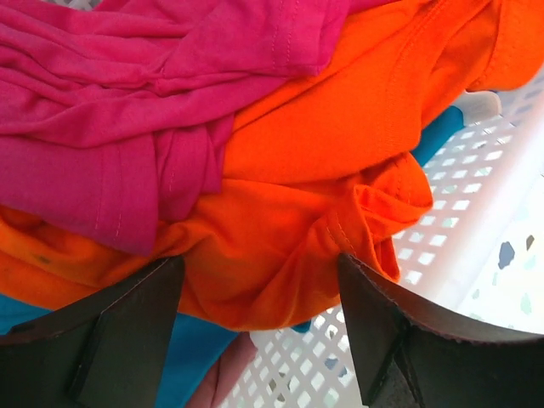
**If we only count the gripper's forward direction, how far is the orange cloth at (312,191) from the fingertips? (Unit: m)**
around 0.036 m

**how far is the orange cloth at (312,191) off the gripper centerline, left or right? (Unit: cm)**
right 2.6 cm

